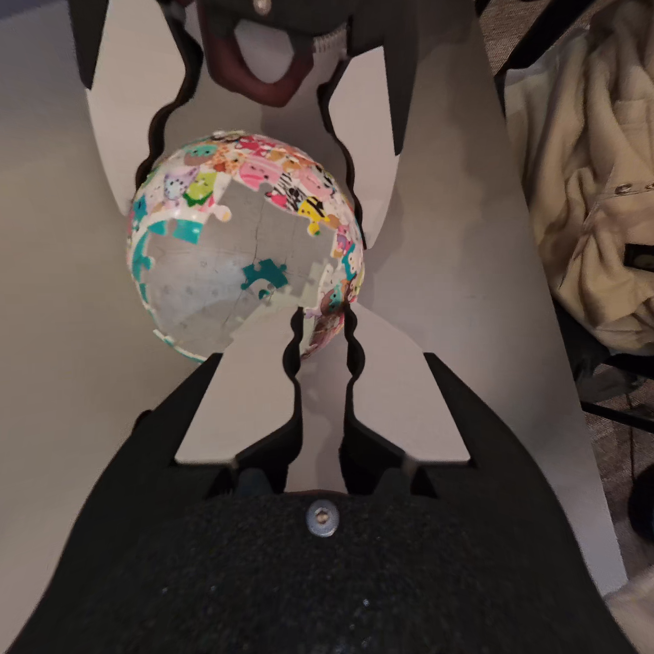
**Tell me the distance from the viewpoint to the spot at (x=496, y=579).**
0.042 m

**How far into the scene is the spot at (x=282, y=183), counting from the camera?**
0.111 m

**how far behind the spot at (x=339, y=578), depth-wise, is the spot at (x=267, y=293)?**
0.075 m

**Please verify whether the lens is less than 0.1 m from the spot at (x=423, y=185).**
no

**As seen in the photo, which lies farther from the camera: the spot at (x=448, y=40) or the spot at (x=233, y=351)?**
the spot at (x=448, y=40)

